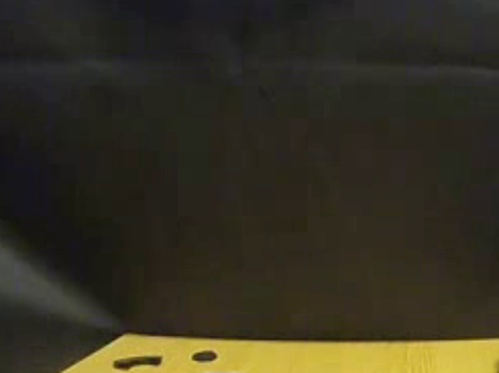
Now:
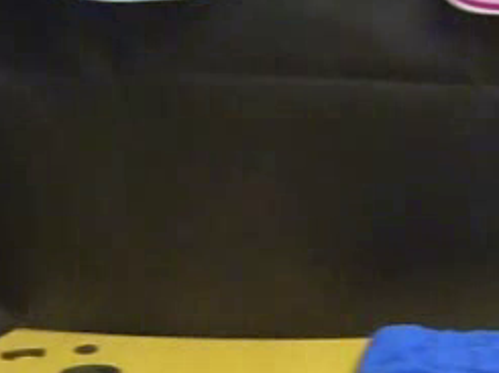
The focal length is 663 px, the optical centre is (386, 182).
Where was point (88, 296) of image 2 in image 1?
[205, 300]
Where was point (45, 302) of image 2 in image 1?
[159, 307]
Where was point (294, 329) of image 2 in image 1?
[426, 331]
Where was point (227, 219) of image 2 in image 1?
[363, 216]
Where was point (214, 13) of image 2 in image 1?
out of view
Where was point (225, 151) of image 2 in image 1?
[363, 145]
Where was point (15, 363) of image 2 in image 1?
out of view
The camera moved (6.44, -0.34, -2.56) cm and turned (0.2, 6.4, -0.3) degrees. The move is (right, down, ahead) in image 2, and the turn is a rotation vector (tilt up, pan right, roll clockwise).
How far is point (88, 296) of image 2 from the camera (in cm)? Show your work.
In image 1: (205, 300)
Lens distortion: too large to triangulate
Estimated depth ≈ 63.2 cm
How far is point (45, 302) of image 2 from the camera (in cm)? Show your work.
In image 1: (159, 307)
Lens distortion: too large to triangulate
Estimated depth ≈ 62.8 cm
